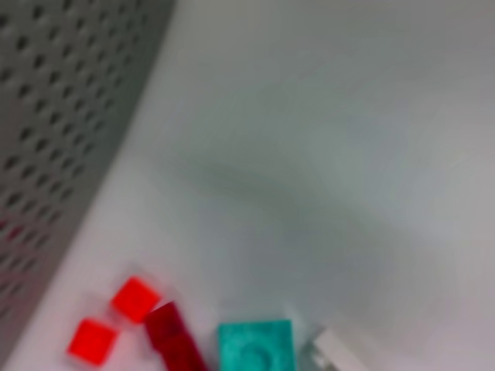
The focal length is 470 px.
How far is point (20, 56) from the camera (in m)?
0.129
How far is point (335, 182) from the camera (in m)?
0.222
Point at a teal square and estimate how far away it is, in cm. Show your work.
Pixel: (251, 345)
Opposite edges: (220, 349), (292, 345)
Size in pixels = √((292 - 220)² + (349 - 345)²) = 72 px
Actual size ≈ 3.0 cm
Depth = focal length × actual size / size in pixels = 470 × 3.0 / 72 = 19.6 cm
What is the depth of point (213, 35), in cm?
23.9
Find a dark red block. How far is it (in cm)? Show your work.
Pixel: (164, 324)
Opposite edges: (147, 334), (180, 316)
Size in pixels = √((180 - 147)² + (334 - 316)²) = 38 px
Actual size ≈ 1.6 cm
Depth = focal length × actual size / size in pixels = 470 × 1.6 / 38 = 19.8 cm
